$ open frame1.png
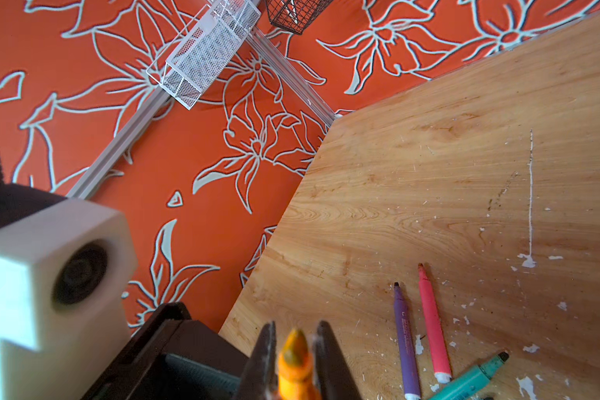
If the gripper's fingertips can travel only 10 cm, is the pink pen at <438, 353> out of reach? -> yes
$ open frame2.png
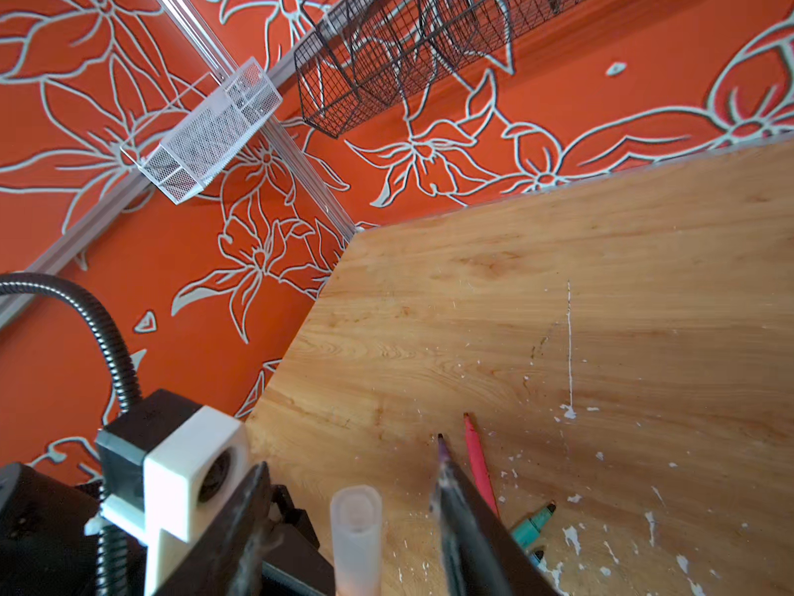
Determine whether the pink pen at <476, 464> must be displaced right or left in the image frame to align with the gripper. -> left
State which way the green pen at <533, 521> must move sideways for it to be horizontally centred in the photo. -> left
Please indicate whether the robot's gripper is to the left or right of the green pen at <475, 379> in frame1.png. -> left
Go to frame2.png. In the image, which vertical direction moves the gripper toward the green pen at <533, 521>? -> down
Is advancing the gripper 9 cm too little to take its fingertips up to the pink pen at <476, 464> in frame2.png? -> yes
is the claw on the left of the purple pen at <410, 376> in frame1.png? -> yes
